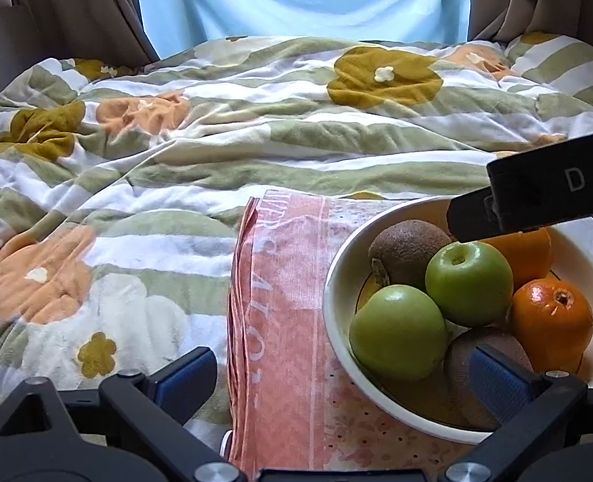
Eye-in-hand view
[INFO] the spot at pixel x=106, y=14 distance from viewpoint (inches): 47.4
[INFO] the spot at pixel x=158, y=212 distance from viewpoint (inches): 29.4
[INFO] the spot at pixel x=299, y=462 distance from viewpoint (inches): 8.7
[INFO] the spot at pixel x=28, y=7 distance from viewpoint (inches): 44.8
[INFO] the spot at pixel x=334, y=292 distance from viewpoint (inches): 10.5
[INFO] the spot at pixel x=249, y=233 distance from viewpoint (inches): 14.1
